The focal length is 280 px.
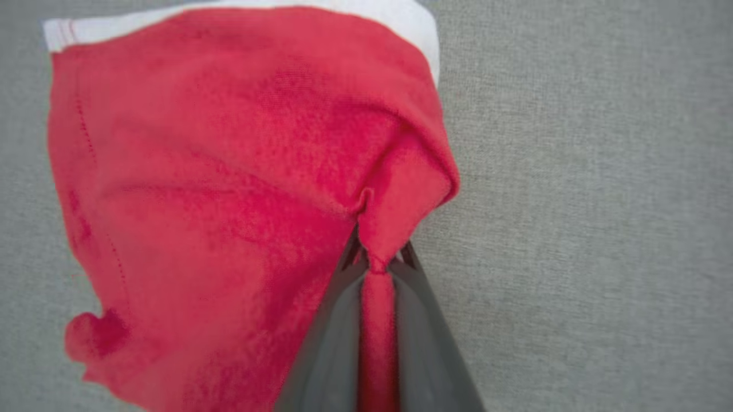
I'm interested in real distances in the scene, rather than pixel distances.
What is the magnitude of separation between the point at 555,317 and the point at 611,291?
0.097 feet

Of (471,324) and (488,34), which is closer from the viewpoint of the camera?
(471,324)

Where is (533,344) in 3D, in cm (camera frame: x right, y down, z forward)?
(7.6, 6.4, 12.7)

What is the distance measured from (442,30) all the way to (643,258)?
0.153 meters

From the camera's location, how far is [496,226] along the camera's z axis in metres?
0.134

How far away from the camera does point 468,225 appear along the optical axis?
0.442 ft

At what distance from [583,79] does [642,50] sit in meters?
0.043

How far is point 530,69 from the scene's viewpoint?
14.7 centimetres

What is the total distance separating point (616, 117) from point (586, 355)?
11.8 centimetres

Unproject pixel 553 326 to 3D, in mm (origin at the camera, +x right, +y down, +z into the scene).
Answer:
(86, 56, 127)

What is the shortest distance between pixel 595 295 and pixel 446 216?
0.077 m

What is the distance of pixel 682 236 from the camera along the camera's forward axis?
130 mm

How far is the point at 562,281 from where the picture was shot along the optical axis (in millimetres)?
129

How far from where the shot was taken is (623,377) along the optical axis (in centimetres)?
12.3

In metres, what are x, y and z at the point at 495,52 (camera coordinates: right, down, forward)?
(0.070, -0.082, 0.150)

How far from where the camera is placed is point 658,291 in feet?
0.416

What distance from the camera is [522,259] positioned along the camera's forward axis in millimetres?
131

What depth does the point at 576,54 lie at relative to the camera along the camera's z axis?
14.8cm

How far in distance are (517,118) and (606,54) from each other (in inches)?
2.60

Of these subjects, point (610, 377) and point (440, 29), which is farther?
point (440, 29)
